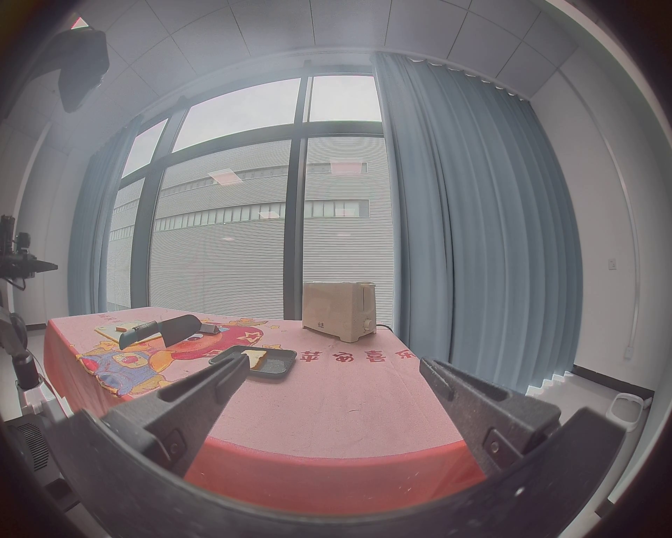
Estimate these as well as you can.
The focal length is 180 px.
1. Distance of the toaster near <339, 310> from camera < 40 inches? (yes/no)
yes
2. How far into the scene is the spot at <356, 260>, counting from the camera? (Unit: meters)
That's 1.064 meters.
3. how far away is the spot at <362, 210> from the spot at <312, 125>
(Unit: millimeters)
738 millimeters
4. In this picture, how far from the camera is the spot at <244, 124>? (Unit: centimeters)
It's roughly 120.6 centimeters from the lens.
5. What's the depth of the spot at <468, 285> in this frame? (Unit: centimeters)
About 81.1 centimeters.
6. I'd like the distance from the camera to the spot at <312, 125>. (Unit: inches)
Depth: 42.6 inches.
